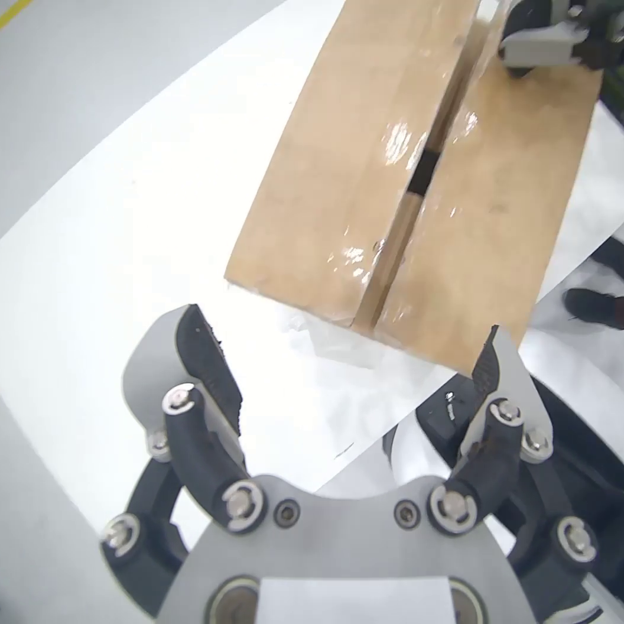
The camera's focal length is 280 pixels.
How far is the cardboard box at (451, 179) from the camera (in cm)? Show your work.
True size ≈ 23.7 cm
Endpoints: (291, 116), (560, 222)
Size in the image = √((560 − 291)² + (222 − 116)²) = 289 px
Distance = focal length × true size ÷ size in the image = 280 × 23.7 ÷ 289 = 23.0 cm
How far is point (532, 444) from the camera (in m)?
0.078
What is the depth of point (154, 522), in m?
0.067
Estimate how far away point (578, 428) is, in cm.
64.5
